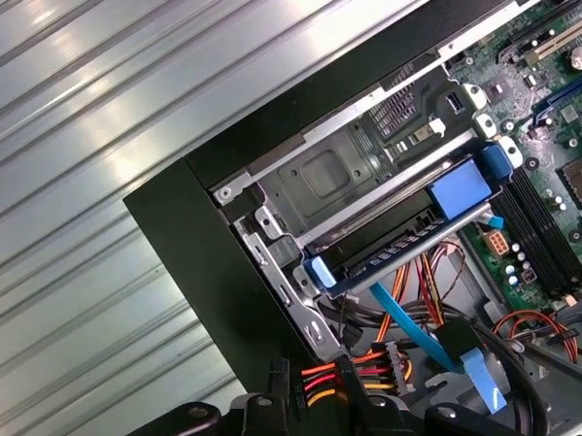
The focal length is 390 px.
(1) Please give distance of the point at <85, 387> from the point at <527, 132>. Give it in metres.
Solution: 0.466
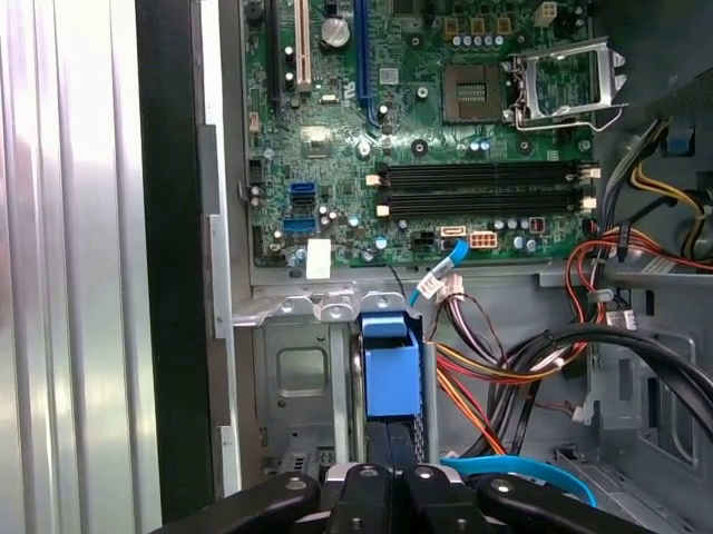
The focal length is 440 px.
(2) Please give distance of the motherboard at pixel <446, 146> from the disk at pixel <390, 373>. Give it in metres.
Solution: 0.196
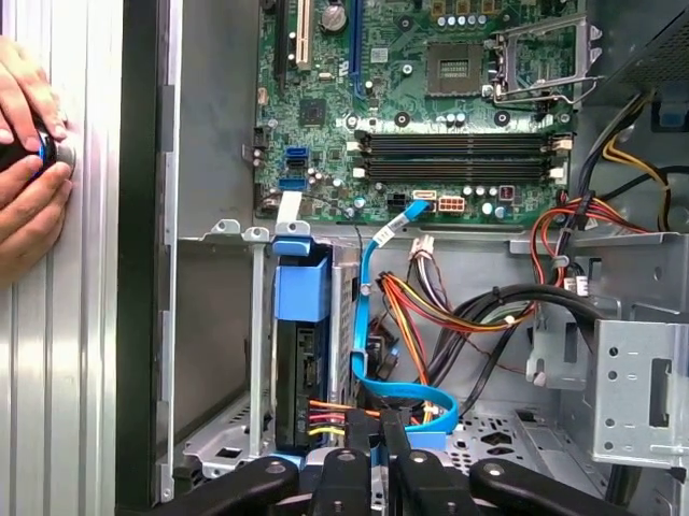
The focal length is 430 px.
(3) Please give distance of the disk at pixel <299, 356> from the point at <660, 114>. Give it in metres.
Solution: 0.318
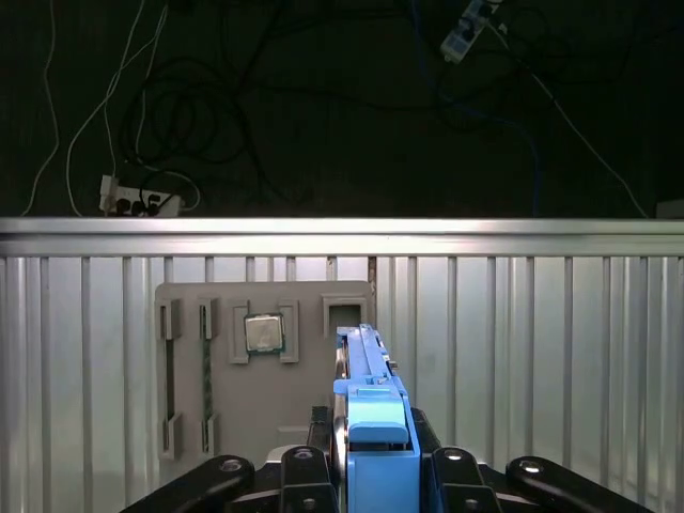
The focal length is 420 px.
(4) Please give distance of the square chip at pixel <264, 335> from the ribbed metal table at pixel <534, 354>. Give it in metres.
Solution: 0.271
